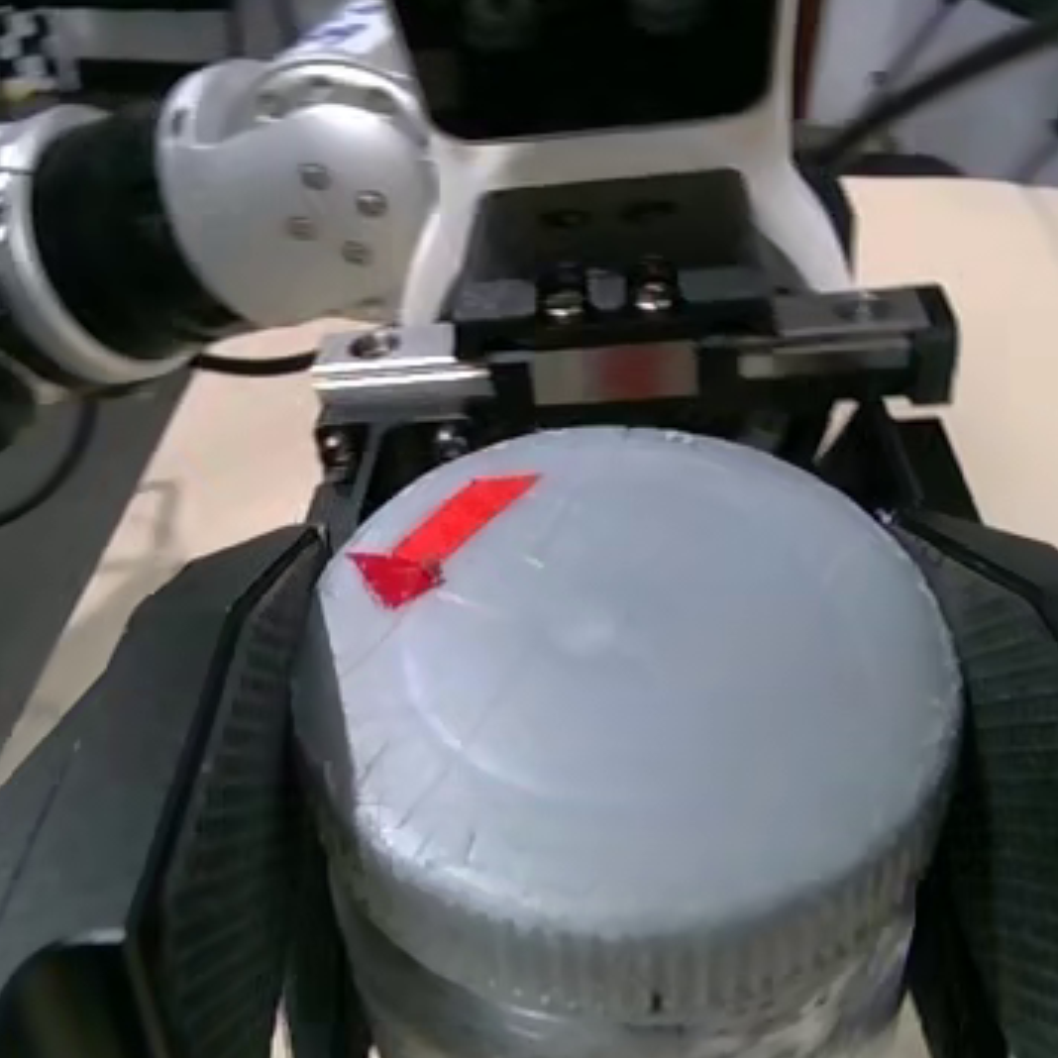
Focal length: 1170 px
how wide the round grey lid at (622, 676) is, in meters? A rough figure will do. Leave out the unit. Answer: 0.04
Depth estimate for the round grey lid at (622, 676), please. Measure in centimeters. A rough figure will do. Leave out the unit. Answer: 8
